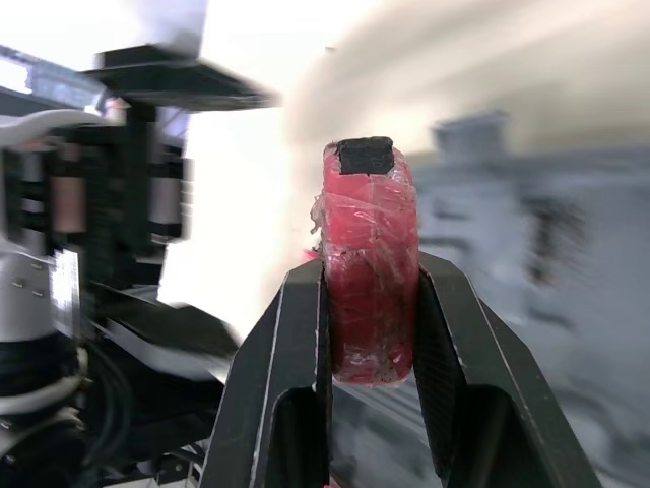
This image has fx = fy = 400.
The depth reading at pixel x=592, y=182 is 0.16 meters.
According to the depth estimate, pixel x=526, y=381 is 0.06 meters from the camera.
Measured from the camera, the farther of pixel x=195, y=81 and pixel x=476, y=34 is pixel x=476, y=34.
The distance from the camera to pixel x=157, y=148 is 0.15 meters.
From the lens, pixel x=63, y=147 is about 0.15 meters away.
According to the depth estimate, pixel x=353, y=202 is 0.08 meters from the camera.
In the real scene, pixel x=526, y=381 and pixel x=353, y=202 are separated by 0.04 meters, point to point.
